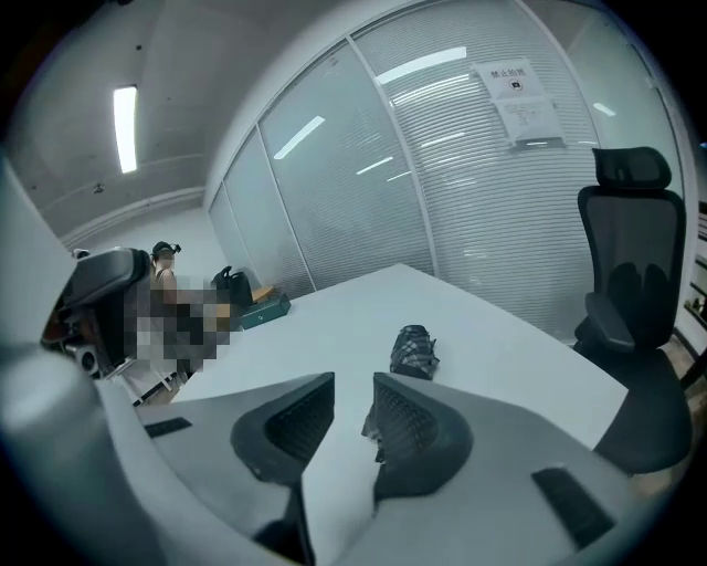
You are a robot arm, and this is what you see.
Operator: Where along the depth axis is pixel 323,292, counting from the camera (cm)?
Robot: about 89.7 centimetres
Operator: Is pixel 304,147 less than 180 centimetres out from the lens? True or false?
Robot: true
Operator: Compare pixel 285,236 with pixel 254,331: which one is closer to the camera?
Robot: pixel 254,331
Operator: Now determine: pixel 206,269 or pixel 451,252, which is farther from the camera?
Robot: pixel 206,269
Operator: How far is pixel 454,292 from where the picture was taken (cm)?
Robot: about 46.8 centimetres
